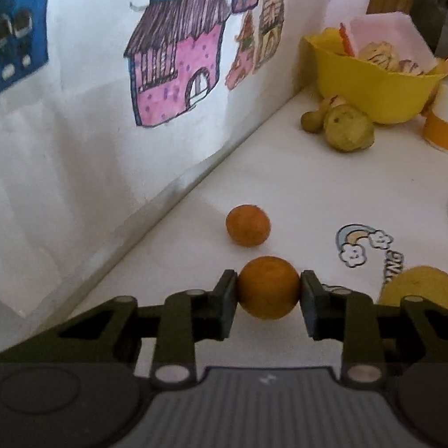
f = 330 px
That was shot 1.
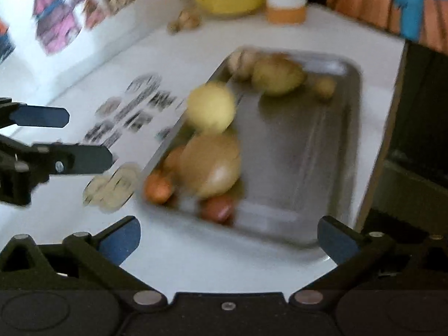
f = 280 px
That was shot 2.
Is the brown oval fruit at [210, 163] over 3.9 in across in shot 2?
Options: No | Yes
No

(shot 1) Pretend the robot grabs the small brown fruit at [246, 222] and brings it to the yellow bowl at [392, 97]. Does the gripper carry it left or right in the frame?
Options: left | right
right

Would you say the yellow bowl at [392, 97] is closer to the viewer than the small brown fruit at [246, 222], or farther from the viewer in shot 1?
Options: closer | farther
farther

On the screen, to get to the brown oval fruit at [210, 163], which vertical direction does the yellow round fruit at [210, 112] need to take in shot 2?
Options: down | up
down

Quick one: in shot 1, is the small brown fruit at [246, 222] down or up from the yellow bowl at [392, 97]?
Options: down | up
down

